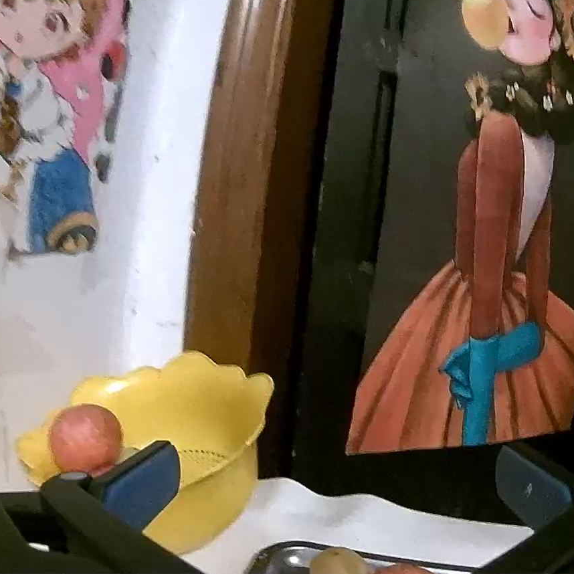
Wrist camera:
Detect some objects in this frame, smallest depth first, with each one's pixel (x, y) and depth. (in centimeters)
red apple: [87, 438], 35.6 cm
yellow plastic basket: [213, 414], 45.5 cm

